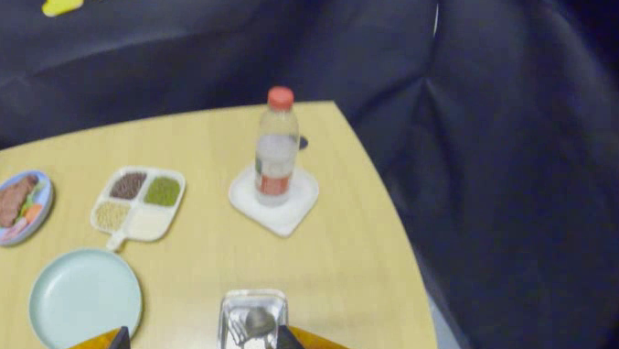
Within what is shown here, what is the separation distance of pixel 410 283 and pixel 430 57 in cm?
74.4

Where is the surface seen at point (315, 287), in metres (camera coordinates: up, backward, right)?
(-0.184, -0.404, 0.018)

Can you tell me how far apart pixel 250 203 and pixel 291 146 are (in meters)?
0.15

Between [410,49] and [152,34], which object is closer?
[152,34]

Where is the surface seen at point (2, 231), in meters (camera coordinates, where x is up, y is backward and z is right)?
(-0.114, -0.328, -0.589)

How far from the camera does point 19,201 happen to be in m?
0.37

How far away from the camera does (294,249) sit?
448 mm

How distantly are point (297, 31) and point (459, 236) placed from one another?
0.83 m

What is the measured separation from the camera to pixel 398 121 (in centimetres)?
96.3

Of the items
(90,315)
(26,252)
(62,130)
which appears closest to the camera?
(90,315)

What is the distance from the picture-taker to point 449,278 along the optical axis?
910 millimetres

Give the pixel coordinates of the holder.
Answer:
(253, 302)

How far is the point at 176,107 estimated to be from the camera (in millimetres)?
712

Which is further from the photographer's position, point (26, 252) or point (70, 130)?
point (70, 130)

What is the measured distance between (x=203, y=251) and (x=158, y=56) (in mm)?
531

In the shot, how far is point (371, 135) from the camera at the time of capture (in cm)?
98.6

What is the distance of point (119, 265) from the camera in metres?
0.35

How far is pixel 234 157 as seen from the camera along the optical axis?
1.924 feet
